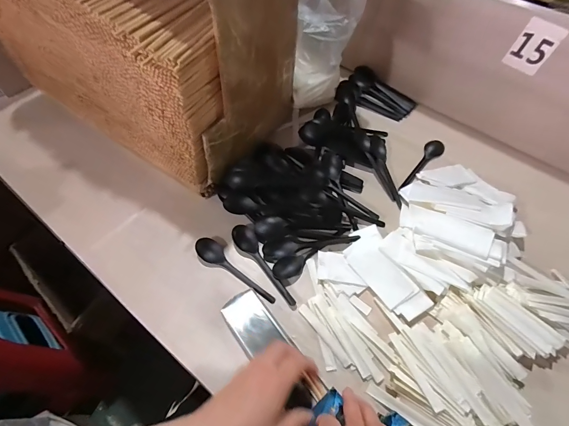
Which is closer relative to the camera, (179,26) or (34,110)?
(179,26)

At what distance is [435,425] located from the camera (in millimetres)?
354

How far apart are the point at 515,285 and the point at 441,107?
0.356m

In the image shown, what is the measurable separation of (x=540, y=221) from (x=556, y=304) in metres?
0.153

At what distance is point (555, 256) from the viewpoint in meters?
0.478

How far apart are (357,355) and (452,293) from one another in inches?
6.04

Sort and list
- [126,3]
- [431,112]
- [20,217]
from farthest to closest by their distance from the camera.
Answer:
[20,217], [431,112], [126,3]

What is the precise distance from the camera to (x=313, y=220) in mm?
488

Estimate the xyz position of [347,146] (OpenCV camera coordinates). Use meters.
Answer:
(0.110, -0.118, 0.569)

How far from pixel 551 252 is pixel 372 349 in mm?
314

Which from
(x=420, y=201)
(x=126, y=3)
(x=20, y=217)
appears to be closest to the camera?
(x=126, y=3)

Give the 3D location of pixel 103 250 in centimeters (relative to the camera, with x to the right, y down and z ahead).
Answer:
(-27.6, 5.7, 48.6)

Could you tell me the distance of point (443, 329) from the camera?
0.421 metres

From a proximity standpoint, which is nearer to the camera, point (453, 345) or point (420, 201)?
point (453, 345)

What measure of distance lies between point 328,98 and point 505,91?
1.003 ft

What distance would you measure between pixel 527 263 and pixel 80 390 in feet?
3.111

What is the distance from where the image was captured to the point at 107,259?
48.2cm

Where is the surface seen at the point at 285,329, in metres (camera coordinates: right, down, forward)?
(0.001, 0.156, 0.434)

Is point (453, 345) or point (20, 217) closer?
point (453, 345)

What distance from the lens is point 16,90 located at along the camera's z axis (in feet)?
2.346

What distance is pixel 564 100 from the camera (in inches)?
20.86

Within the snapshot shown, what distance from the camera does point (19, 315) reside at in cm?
85.1

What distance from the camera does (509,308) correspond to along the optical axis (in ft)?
1.340
